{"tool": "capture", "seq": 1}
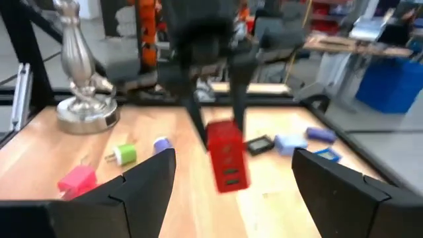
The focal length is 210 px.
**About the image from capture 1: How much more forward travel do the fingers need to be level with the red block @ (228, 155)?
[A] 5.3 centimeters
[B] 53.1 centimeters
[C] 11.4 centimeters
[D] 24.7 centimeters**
[A] 5.3 centimeters

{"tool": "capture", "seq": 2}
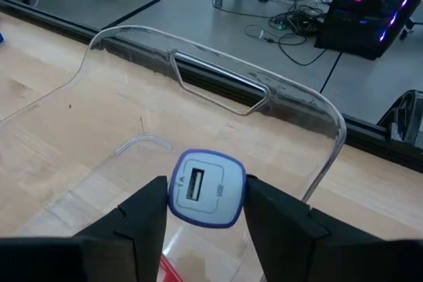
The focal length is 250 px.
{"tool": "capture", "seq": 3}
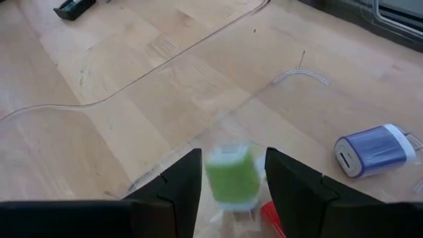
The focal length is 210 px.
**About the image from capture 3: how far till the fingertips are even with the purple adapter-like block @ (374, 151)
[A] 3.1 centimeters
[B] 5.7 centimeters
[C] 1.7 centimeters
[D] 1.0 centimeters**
[A] 3.1 centimeters

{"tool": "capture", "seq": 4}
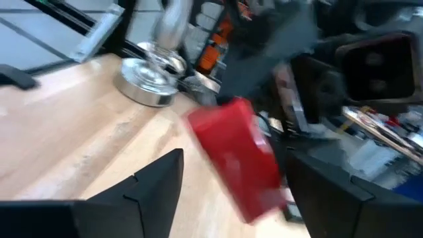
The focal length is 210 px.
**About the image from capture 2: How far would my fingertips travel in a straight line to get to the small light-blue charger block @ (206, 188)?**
1.2 centimeters

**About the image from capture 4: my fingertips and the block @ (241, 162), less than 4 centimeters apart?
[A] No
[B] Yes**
[B] Yes

